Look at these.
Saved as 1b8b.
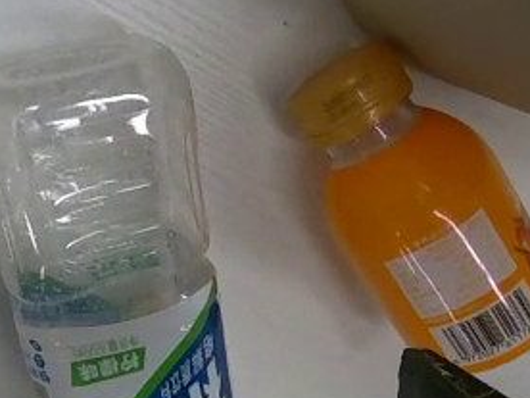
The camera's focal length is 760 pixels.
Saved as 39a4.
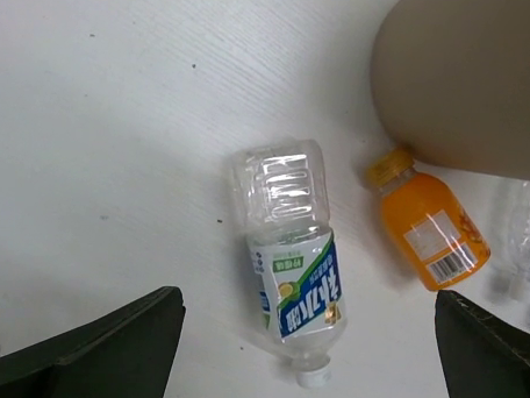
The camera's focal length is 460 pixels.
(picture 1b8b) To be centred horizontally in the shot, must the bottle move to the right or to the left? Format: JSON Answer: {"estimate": "left"}
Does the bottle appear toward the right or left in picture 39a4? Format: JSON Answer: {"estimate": "right"}
